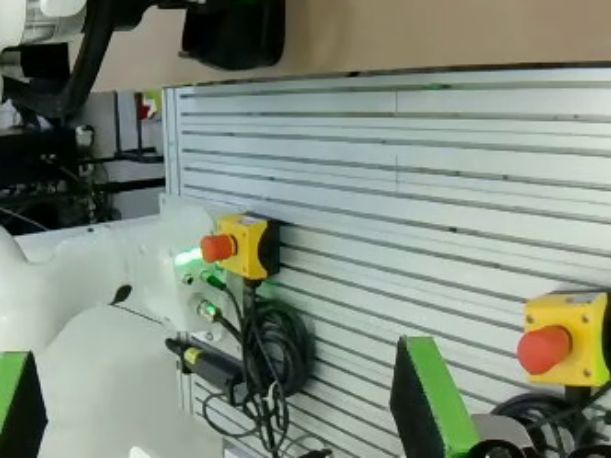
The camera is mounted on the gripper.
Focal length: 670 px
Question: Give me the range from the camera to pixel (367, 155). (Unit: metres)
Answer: 0.789 m.

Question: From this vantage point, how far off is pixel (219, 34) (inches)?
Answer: 24.3 in.

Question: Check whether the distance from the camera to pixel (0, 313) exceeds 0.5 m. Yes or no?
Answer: Yes.

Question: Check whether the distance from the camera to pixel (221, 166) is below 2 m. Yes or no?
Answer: Yes.

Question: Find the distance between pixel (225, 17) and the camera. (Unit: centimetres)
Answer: 60.8 cm.

